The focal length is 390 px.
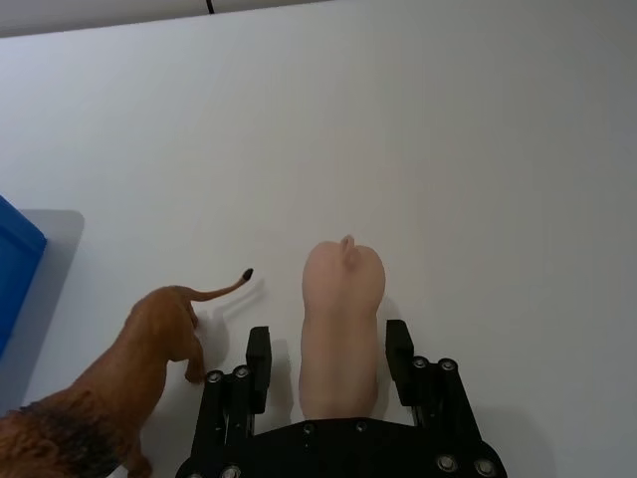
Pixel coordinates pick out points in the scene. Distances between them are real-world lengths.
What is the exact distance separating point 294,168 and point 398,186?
66 millimetres

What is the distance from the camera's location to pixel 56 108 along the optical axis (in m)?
0.296

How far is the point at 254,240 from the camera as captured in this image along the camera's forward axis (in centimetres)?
22.1

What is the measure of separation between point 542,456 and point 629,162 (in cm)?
17.7

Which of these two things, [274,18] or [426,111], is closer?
[426,111]

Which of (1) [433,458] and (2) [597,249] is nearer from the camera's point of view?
(1) [433,458]

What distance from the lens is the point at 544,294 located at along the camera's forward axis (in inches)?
7.54

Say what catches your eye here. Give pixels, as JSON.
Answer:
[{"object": "pale pink pig doll", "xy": [342, 320]}]

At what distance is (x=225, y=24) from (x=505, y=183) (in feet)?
0.873

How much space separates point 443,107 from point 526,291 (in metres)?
0.137

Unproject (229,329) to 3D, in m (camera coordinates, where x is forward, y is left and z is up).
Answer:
(0.195, 0.043, -0.045)

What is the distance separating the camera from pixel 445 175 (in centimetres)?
23.4

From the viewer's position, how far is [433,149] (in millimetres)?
245

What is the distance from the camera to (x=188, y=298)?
0.565 feet

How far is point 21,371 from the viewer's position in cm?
19.0

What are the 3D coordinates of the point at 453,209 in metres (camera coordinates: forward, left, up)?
(0.222, -0.078, 0.017)

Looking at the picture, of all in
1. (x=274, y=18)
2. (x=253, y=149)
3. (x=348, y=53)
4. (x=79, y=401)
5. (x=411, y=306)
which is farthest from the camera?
(x=274, y=18)

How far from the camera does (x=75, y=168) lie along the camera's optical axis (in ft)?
0.862
